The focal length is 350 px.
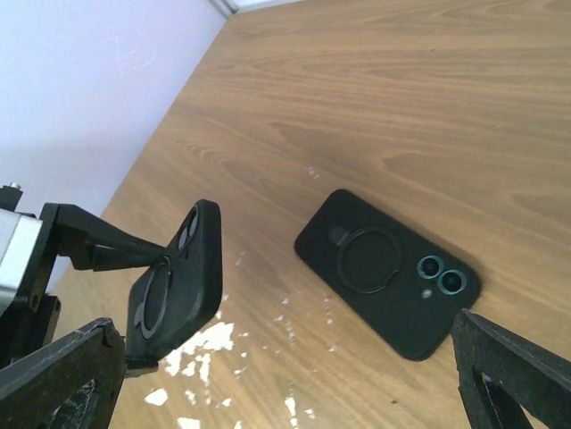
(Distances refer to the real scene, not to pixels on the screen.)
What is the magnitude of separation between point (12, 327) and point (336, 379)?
215mm

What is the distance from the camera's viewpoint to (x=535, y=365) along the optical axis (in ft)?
0.210

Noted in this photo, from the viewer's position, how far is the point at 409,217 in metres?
0.277

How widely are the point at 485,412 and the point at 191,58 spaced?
80.8 cm

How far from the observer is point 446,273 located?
0.231 metres

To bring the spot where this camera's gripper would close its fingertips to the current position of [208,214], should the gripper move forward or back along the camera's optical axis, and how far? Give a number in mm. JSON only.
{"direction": "forward", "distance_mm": 107}

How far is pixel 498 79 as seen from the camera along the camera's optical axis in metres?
0.280

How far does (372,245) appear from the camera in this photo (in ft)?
0.899

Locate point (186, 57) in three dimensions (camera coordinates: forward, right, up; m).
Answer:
(0.738, -0.214, 0.336)

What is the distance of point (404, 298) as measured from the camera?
241 mm

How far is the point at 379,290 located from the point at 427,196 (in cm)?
8.5

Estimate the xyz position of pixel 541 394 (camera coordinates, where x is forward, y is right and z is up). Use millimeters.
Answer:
(63, 46, -33)

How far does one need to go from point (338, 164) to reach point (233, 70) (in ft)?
1.129

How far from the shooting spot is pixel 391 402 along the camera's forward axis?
22.8cm

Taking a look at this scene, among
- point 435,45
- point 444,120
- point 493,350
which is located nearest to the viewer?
point 493,350

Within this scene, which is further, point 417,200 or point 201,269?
point 417,200

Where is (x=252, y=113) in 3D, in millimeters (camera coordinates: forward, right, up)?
(493, -48, 145)

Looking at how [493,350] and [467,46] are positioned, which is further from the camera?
[467,46]

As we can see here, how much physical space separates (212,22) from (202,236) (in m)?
0.708

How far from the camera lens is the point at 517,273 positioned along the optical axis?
0.216 meters

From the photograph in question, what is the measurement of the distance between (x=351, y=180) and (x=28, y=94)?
60.8cm

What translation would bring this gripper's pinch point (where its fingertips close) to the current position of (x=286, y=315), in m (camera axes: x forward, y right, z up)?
(0.214, -0.001, -0.056)

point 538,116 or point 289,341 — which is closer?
point 538,116

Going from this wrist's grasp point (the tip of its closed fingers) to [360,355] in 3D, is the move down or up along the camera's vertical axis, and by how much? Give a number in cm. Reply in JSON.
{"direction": "down", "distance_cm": 6.9}

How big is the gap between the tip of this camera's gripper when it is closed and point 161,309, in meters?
0.144

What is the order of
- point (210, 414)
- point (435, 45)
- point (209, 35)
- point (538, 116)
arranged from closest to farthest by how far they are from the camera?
1. point (538, 116)
2. point (210, 414)
3. point (435, 45)
4. point (209, 35)

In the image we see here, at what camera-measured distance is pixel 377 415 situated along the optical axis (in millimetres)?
230
